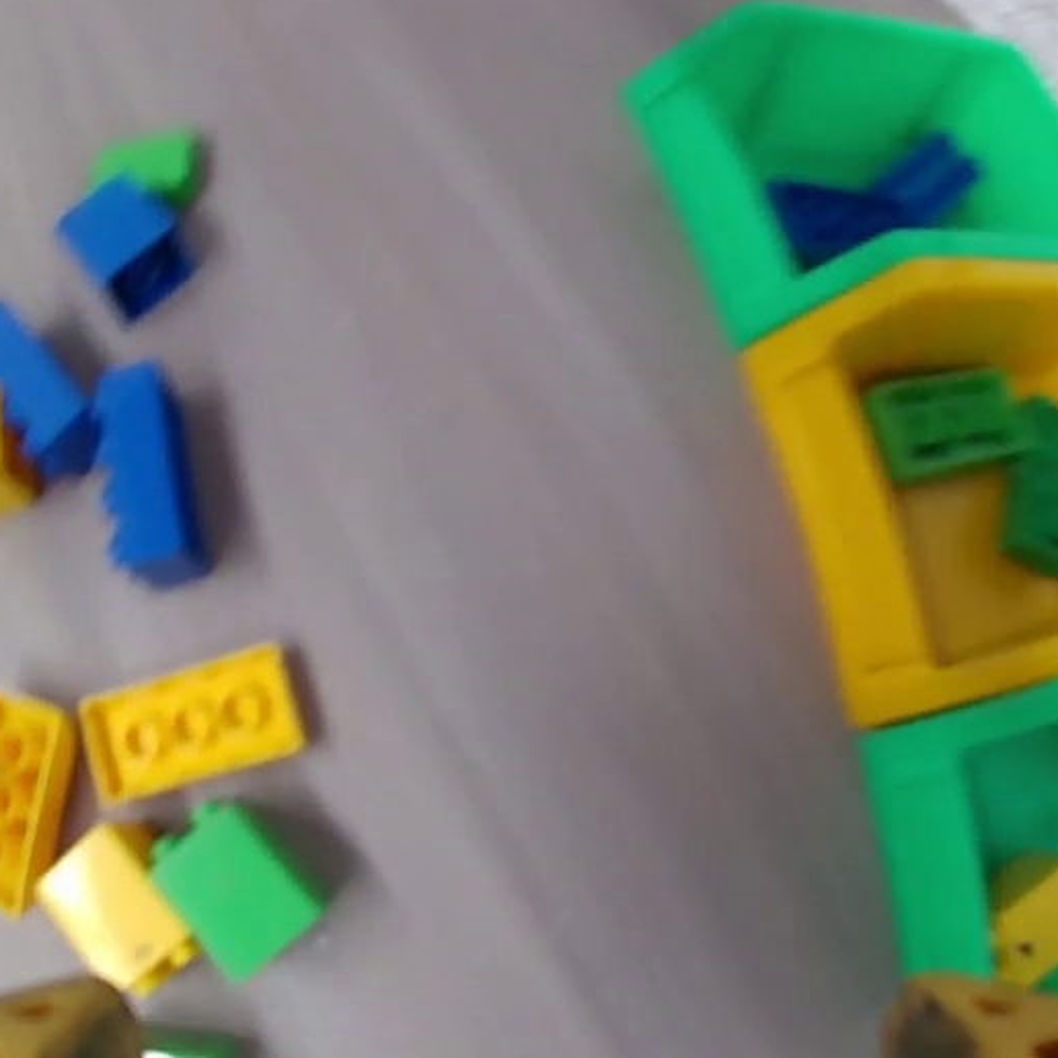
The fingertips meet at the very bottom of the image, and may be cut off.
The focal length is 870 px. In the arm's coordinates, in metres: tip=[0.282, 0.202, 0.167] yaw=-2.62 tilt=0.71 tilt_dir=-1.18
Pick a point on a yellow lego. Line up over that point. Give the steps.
Yellow lego: pixel (218, 715)
Where the gripper would land: (471, 906)
Offset right in the image ≈ -0.074 m
Offset up in the image ≈ 0.054 m
Image right, in the arm's axes = (cos(yaw), sin(yaw)) = (cos(-2.62), sin(-2.62)) = (-0.867, -0.498)
Image up, in the arm's axes = (-sin(yaw), cos(yaw)) = (0.498, -0.867)
Move = offset right × image right + offset up × image up = -0.074 × (-0.867, -0.498) + 0.054 × (0.498, -0.867) = (0.091, -0.010) m
Target = tip + move = (0.282, 0.202) + (0.091, -0.010) = (0.373, 0.192) m
Length of the move = √(0.091² + (-0.010)²) = 0.092 m
Lined up before the move (within 0.02 m)? 0.092 ≥ 0.02, so no
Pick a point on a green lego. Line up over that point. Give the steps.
Green lego: pixel (224, 876)
Where the gripper would land: (471, 906)
Offset right in the image ≈ -0.066 m
Offset up in the image ≈ 0.009 m
Image right, in the arm's axes = (cos(yaw), sin(yaw)) = (cos(-2.62), sin(-2.62)) = (-0.867, -0.498)
Image up, in the arm's axes = (-sin(yaw), cos(yaw)) = (0.498, -0.867)
Move = offset right × image right + offset up × image up = -0.066 × (-0.867, -0.498) + 0.009 × (0.498, -0.867) = (0.062, 0.025) m
Target = tip + move = (0.282, 0.202) + (0.062, 0.025) = (0.344, 0.227) m
Length of the move = √(0.062² + 0.025²) = 0.067 m
Lined up before the move (within 0.02 m)? 0.067 ≥ 0.02, so no
